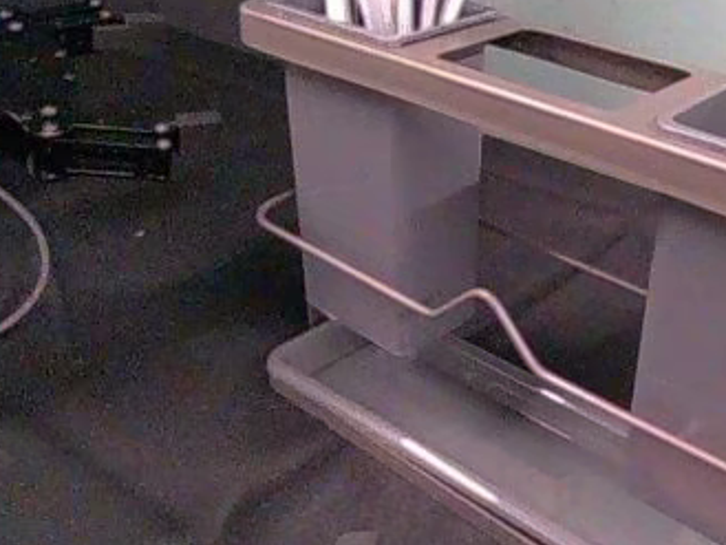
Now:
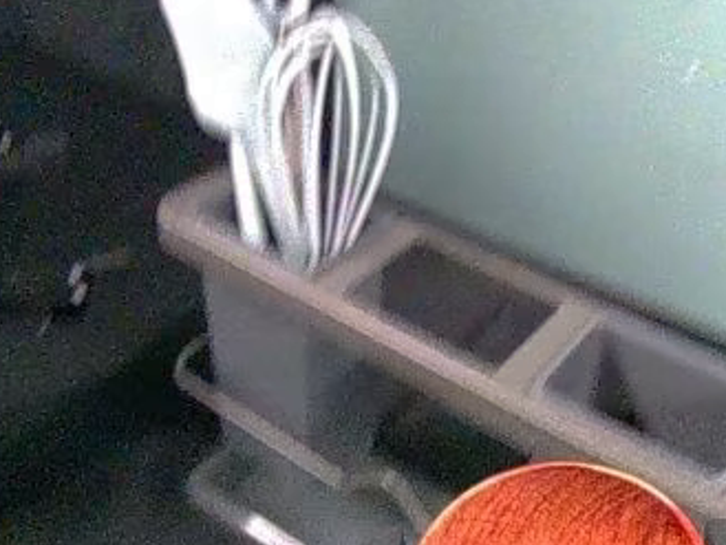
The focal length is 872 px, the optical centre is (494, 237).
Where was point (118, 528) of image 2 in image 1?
[191, 407]
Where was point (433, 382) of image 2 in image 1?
[536, 131]
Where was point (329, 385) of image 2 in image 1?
[421, 209]
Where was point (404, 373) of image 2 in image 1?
[502, 130]
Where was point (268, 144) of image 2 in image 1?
out of view
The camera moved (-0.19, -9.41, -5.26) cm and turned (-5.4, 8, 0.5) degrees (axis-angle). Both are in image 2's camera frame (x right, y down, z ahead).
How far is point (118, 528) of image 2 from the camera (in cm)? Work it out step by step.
In image 1: (191, 407)
Lens distortion: small
Without the rotation = (191, 407) rotated by (5.4, -8, -0.5) degrees = (53, 334)
Disparity in y = 334 − 528 = -194 px
Pixels from centre = 334 − 237 = 97 px
Depth = (focal length × move down − pixels from centre × move ahead) / disparity = (872 × (-9.41) − 97 × (-5.26)) / (-194) = (-8205.52 − (-510.22)) / (-194) = -7695.3 / (-194) = 39.7 cm
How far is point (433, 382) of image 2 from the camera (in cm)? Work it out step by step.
In image 1: (536, 131)
Lens distortion: small
Without the rotation = (536, 131) rotated by (5.4, -8, -0.5) degrees = (412, 46)
Disparity in y = 46 − 382 = -336 px
Pixels from centre = 46 − 237 = -191 px
Depth = (focal length × move down − pixels from centre × move ahead) / disparity = (872 × (-9.41) − (-191) × (-5.26)) / (-336) = (-8205.52 − 1004.66) / (-336) = -9210.18 / (-336) = 27.4 cm
